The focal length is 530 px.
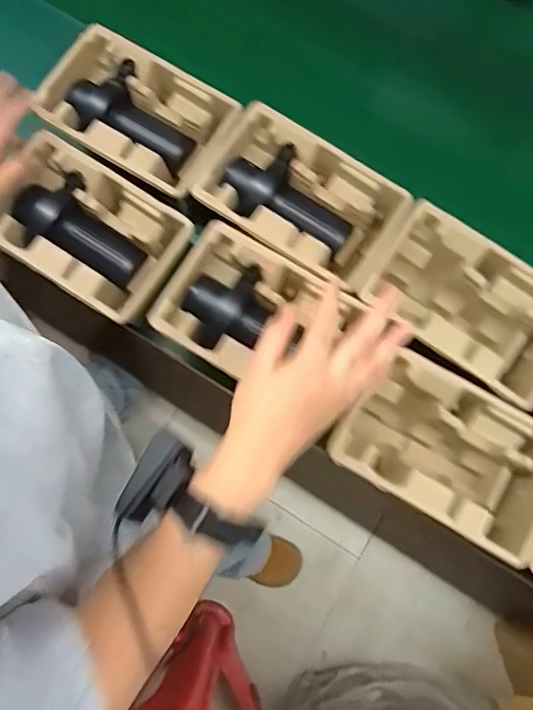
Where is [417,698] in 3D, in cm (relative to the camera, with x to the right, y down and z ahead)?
(30.5, 69.3, 111.4)

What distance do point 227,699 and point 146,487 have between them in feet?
3.73

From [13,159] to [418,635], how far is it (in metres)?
1.42

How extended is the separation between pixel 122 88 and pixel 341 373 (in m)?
0.48

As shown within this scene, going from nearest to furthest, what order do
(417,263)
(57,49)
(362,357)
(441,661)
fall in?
(362,357), (417,263), (57,49), (441,661)

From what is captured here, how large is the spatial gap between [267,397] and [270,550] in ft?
3.42

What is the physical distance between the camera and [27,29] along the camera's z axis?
78.0cm

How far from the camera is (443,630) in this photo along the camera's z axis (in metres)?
1.40

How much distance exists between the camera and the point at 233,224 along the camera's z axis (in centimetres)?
60.3

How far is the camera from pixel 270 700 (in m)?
1.35

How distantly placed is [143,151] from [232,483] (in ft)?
1.38

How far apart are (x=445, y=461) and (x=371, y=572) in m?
0.98

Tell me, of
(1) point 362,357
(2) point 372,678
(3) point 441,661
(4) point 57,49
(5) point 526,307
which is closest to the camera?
(1) point 362,357

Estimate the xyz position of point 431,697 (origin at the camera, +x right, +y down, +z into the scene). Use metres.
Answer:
(0.336, 0.692, 1.115)

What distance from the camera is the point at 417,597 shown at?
145.9 centimetres

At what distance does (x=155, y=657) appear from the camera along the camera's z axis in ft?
1.20

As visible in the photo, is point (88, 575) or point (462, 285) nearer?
point (88, 575)

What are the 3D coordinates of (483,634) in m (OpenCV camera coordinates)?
(0.542, 0.694, 1.360)

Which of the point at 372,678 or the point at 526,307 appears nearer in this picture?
the point at 526,307

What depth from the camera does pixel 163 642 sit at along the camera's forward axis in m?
0.37

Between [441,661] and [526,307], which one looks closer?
[526,307]

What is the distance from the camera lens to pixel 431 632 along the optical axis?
1.40 metres

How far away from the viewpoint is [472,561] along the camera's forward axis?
125.6 cm
